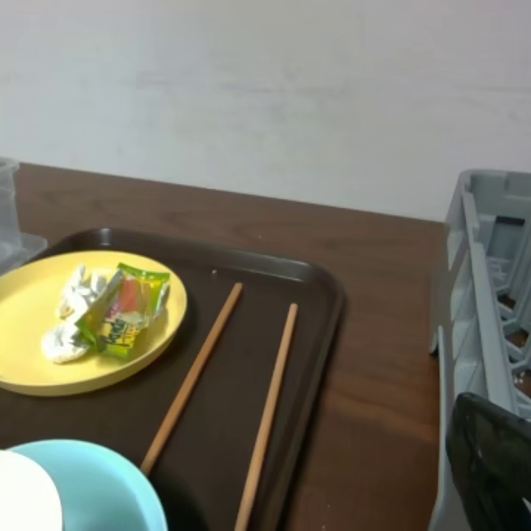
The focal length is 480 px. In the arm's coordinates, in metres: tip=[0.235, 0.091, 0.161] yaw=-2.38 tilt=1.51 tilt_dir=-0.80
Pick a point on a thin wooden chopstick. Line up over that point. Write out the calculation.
Thin wooden chopstick: at (195, 370)
Spot straight below the gripper: below the picture
Error right in the picture ~ -0.015 m
Error up in the picture ~ 0.203 m
Picture right, in the arm's axes = (cos(yaw), sin(yaw)) = (cos(-2.38), sin(-2.38)) = (-0.724, -0.690)
Picture up, in the arm's axes = (-sin(yaw), cos(yaw)) = (0.690, -0.724)
Move = error right * picture right + error up * picture up = -0.015 * (-0.724, -0.690) + 0.203 * (0.690, -0.724) = (0.151, -0.137) m
Goal = tip + move = (0.235, 0.091) + (0.151, -0.137) = (0.386, -0.046) m
Distance to move = sqrt(0.151**2 + (-0.137)**2) = 0.204 m
Lined up before the move (within 0.02 m)? 0.204 >= 0.02, so no
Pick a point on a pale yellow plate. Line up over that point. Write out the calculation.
Pale yellow plate: at (8, 316)
Spot straight below the gripper: below the picture
Error right in the picture ~ -0.178 m
Error up in the picture ~ 0.273 m
Picture right, in the arm's axes = (cos(yaw), sin(yaw)) = (cos(-2.38), sin(-2.38)) = (-0.724, -0.690)
Picture up, in the arm's axes = (-sin(yaw), cos(yaw)) = (0.690, -0.724)
Move = error right * picture right + error up * picture up = -0.178 * (-0.724, -0.690) + 0.273 * (0.690, -0.724) = (0.317, -0.075) m
Goal = tip + move = (0.235, 0.091) + (0.317, -0.075) = (0.552, 0.016) m
Distance to move = sqrt(0.317**2 + (-0.075)**2) = 0.326 m
Lined up before the move (within 0.02 m)? 0.326 >= 0.02, so no
